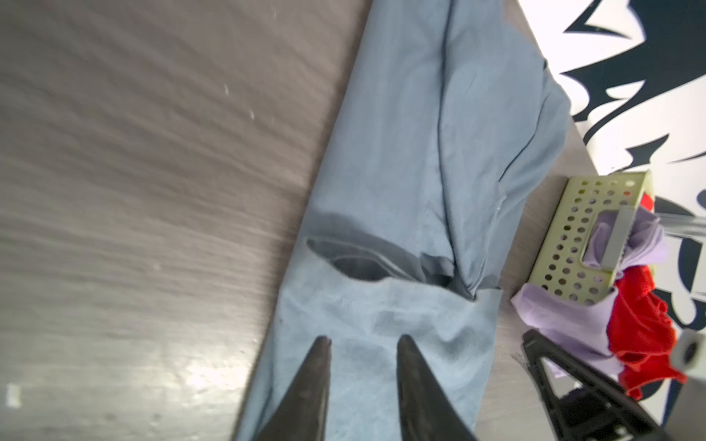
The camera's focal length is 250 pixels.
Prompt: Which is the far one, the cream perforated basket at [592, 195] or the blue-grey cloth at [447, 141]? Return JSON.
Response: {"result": "cream perforated basket"}

